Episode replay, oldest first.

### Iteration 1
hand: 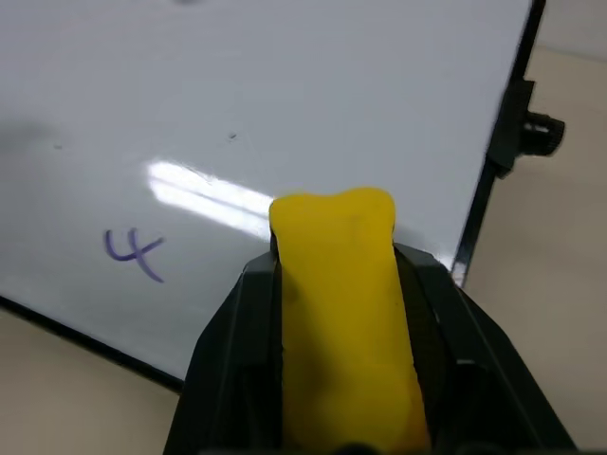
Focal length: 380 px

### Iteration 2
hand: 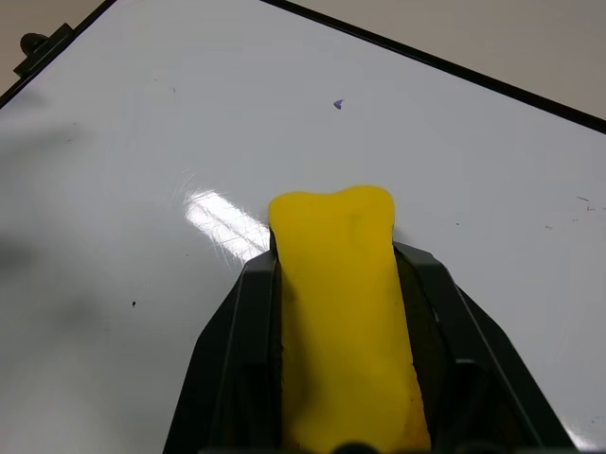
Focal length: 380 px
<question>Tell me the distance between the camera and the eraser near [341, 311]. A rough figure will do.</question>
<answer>About 84 millimeters</answer>
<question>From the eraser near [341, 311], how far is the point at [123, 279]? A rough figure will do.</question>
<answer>About 67 millimeters</answer>
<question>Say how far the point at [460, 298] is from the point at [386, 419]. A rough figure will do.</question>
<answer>About 28 millimeters</answer>
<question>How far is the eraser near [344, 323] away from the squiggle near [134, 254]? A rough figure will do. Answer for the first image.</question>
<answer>About 72 millimeters</answer>
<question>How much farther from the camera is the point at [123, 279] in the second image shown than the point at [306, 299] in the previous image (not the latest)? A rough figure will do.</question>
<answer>21 millimeters</answer>
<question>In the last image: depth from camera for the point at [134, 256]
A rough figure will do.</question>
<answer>About 114 millimeters</answer>
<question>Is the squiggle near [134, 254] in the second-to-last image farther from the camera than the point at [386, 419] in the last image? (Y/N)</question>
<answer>Y</answer>
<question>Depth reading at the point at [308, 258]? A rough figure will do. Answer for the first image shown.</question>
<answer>About 96 millimeters</answer>
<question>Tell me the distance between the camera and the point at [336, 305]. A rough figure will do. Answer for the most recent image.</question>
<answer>About 85 millimeters</answer>
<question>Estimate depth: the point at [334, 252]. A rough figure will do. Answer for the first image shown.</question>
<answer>About 96 millimeters</answer>
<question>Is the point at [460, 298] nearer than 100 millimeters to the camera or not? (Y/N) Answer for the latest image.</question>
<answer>Y</answer>
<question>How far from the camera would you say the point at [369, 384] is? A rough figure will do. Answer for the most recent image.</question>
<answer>About 76 millimeters</answer>
